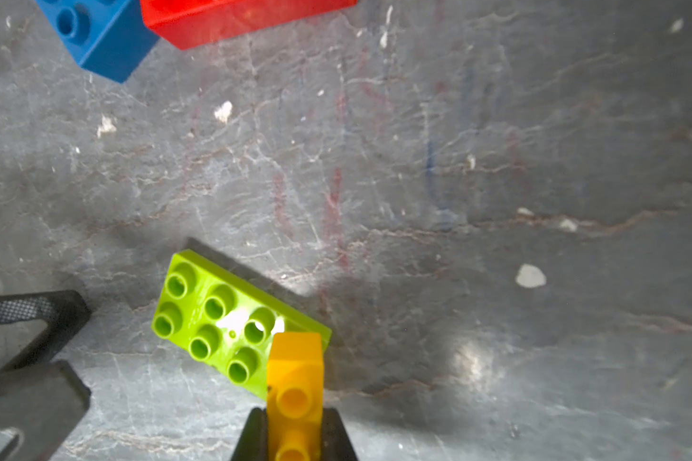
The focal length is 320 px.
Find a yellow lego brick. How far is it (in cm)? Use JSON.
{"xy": [295, 369], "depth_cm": 8.5}
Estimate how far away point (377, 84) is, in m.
0.097
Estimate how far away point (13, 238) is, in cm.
14.6
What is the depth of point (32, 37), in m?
0.127
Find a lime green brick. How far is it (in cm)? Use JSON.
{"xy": [219, 318], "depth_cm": 10.8}
